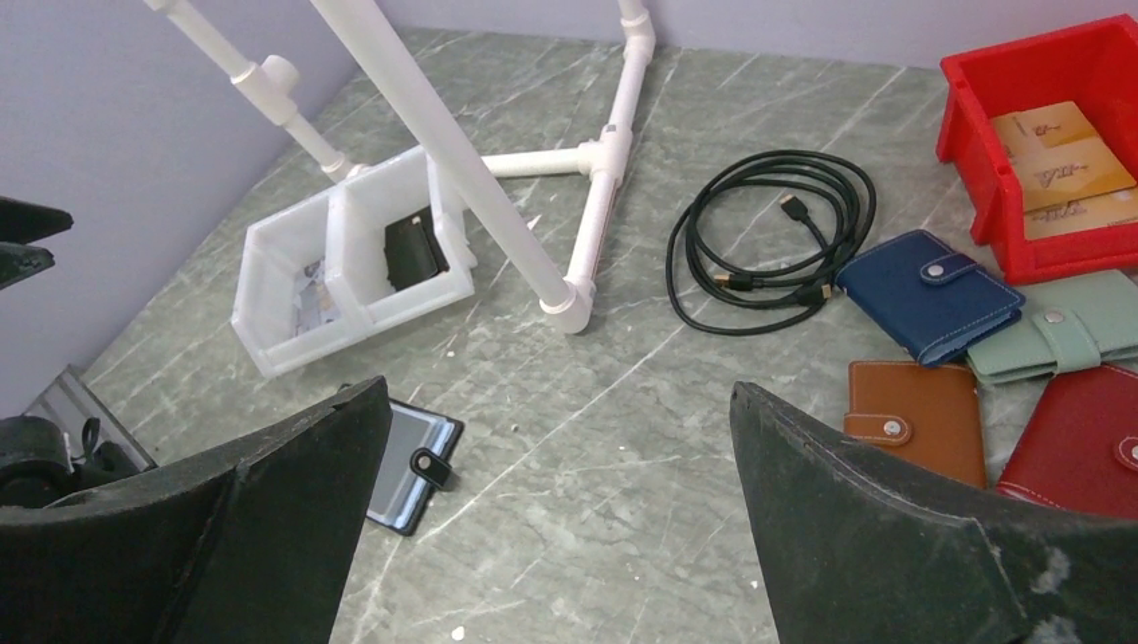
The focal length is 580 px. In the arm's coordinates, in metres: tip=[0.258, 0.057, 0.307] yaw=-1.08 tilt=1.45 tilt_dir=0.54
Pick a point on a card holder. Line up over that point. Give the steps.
Card holder: at (1072, 334)
Going straight down, the gripper lands at: (722, 578)
Offset right in the image ≈ 0.237 m
Offset up in the image ≈ 0.123 m
Image right, in the arm's axes = (cos(yaw), sin(yaw)) = (cos(-1.08), sin(-1.08)) = (0.471, -0.882)
Image up, in the arm's axes = (-sin(yaw), cos(yaw)) = (0.882, 0.471)
Move = offset right · image right + offset up · image up = 0.237 · (0.471, -0.882) + 0.123 · (0.882, 0.471) = (0.220, -0.151) m
Goal = tip + move = (0.258, 0.057) + (0.220, -0.151) = (0.478, -0.094) m
Distance to move = √(0.220² + (-0.151)²) = 0.267 m
Lined up to begin with (within 0.02 m)? 0.267 ≥ 0.02, so no
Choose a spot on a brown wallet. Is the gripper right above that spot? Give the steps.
Brown wallet: at (914, 403)
Going straight down, the gripper lands at: (722, 578)
Offset right in the image ≈ 0.141 m
Offset up in the image ≈ 0.097 m
Image right, in the arm's axes = (cos(yaw), sin(yaw)) = (cos(-1.08), sin(-1.08)) = (0.471, -0.882)
Image up, in the arm's axes = (-sin(yaw), cos(yaw)) = (0.882, 0.471)
Move = offset right · image right + offset up · image up = 0.141 · (0.471, -0.882) + 0.097 · (0.882, 0.471) = (0.152, -0.079) m
Goal = tip + move = (0.258, 0.057) + (0.152, -0.079) = (0.410, -0.022) m
Distance to move = √(0.152² + (-0.079)²) = 0.171 m
Lined up (within 0.02 m)? 0.171 ≥ 0.02, so no
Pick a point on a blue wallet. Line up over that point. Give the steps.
Blue wallet: at (930, 295)
Going straight down, the gripper lands at: (722, 578)
Offset right in the image ≈ 0.169 m
Offset up in the image ≈ 0.166 m
Image right, in the arm's axes = (cos(yaw), sin(yaw)) = (cos(-1.08), sin(-1.08)) = (0.471, -0.882)
Image up, in the arm's axes = (-sin(yaw), cos(yaw)) = (0.882, 0.471)
Move = offset right · image right + offset up · image up = 0.169 · (0.471, -0.882) + 0.166 · (0.882, 0.471) = (0.226, -0.071) m
Goal = tip + move = (0.258, 0.057) + (0.226, -0.071) = (0.484, -0.014) m
Distance to move = √(0.226² + (-0.071)²) = 0.237 m
Lined up to begin with (within 0.02 m)? 0.237 ≥ 0.02, so no
